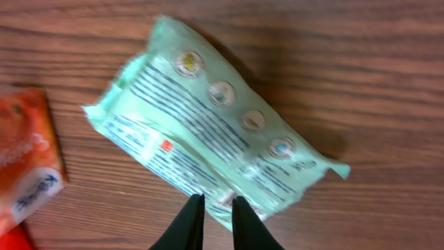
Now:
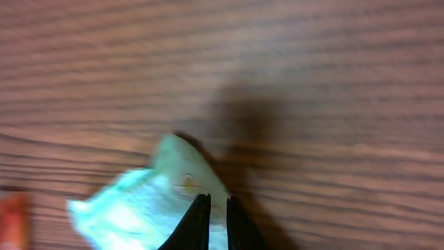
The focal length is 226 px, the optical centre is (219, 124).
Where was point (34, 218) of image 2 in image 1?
[54, 113]
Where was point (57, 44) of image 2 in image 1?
out of view
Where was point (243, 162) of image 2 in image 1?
[266, 46]
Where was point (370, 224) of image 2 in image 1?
[396, 111]
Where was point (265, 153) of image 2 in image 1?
[291, 34]
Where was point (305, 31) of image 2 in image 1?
out of view
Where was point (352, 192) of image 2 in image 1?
[384, 77]
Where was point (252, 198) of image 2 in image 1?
[273, 86]
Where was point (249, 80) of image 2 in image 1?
out of view
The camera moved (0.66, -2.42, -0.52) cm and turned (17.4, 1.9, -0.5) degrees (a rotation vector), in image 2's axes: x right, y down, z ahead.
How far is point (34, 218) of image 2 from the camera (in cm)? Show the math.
In image 1: (54, 113)
Lens distortion: small
Without the rotation = (54, 113) rotated by (-17.4, -1.9, 0.5) degrees = (36, 182)
Parallax in y = 182 − 218 = -36 px
Pixels from centre = 182 − 124 = 58 px
Depth = (focal length × move down − pixels from centre × move ahead) ÷ parallax = (226 × (-2.42) − 58 × (-0.52)) ÷ (-36) = (-546.92 − (-30.16)) ÷ (-36) = -516.76 ÷ (-36) = 14.4 cm
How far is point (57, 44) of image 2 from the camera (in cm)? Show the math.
In image 1: out of view, so can't triangulate
Depth ≈ 13.2 cm
